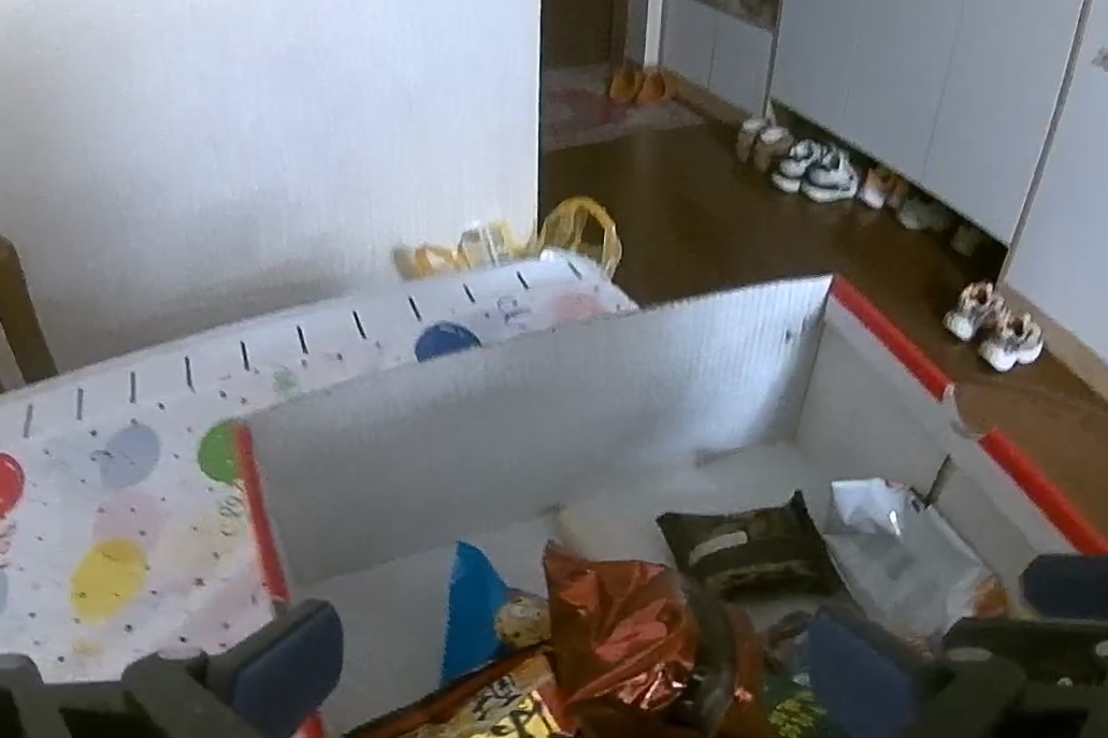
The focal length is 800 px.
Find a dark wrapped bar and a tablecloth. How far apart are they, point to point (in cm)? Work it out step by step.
Dark wrapped bar: pixel (747, 546), depth ≈ 34.6 cm
Tablecloth: pixel (5, 540), depth ≈ 34.9 cm
Difference across the image ≈ 38.5 cm
Depth difference = 34.9 - 34.6 = 0.3 cm
Distance = √(difference across the image² + depth difference²) = √(38.5² + 0.3²) = 38.5 cm
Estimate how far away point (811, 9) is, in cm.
202.2
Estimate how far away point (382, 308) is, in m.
0.506
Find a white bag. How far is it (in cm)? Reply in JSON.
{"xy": [893, 546], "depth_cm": 33.6}
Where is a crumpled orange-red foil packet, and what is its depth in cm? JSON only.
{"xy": [639, 634], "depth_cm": 23.9}
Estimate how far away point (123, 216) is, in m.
0.966
